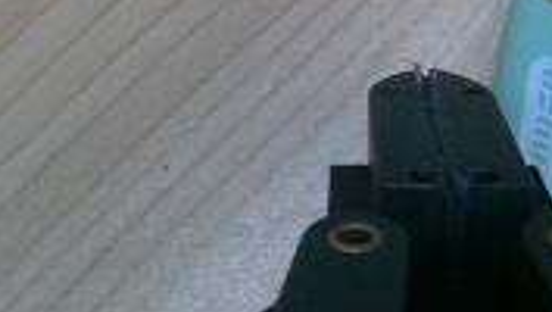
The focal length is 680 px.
[request] Tell me the depth offset from the utensil handle @ [550, 82] to the spot at [151, 54].
[reply] 22 mm
[request] Who's closer to the camera, the spot at [350, 248] or the spot at [226, 17]?
[reply] The spot at [350, 248]
[request] What's the camera depth reading for the spot at [519, 160]?
[reply] 77 mm
[request] Please report the distance between the lens and the spot at [335, 248].
[reply] 70 mm
